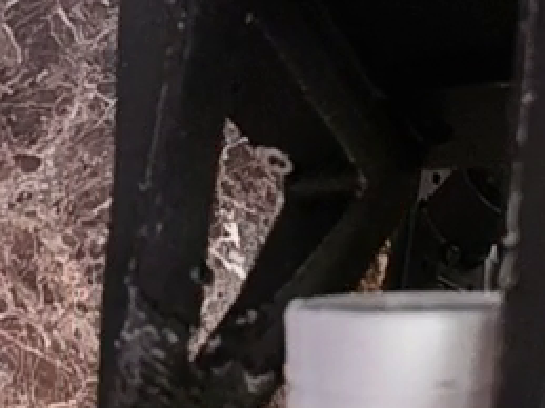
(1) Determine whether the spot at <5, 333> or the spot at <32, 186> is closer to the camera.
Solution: Should be the spot at <5, 333>.
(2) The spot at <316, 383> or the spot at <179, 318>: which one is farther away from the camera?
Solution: That would be the spot at <179, 318>.
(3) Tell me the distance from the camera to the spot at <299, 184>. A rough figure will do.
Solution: 13 centimeters.
